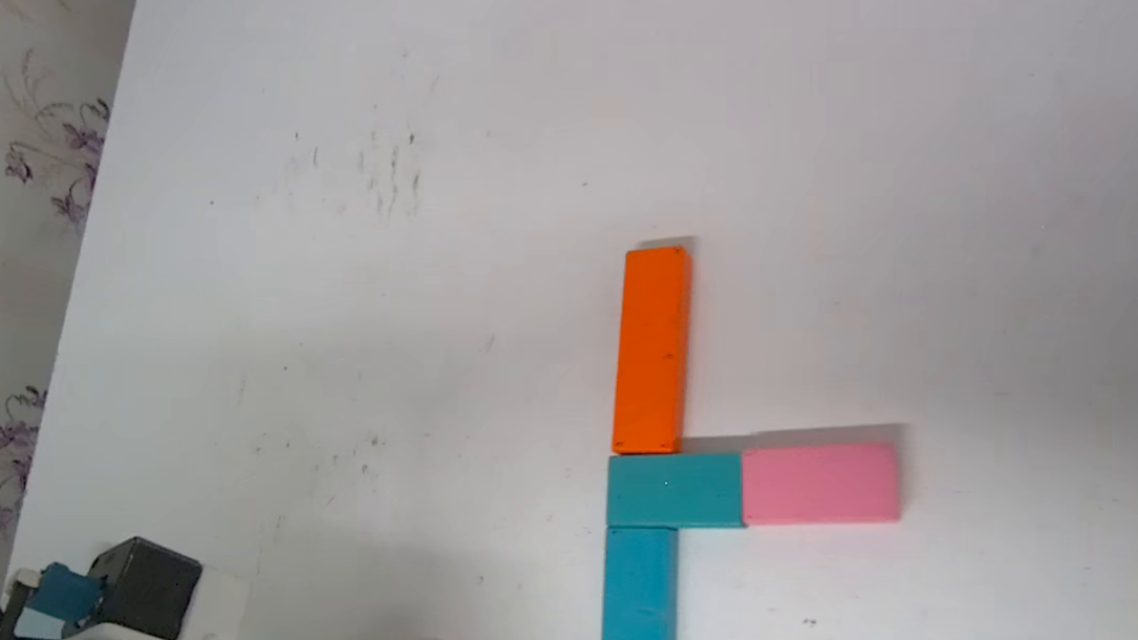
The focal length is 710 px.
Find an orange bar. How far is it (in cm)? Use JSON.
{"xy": [657, 268], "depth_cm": 31.9}
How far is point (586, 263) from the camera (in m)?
0.347
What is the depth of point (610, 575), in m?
0.297
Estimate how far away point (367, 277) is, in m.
0.395
